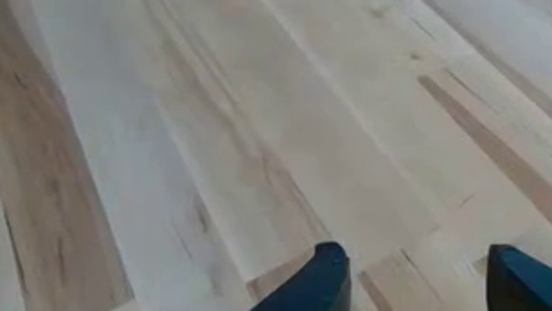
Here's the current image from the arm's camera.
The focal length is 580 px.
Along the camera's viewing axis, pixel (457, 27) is 34.7 cm out.
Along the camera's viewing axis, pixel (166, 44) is 38.0 cm out.
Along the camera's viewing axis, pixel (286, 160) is 30.2 cm out.
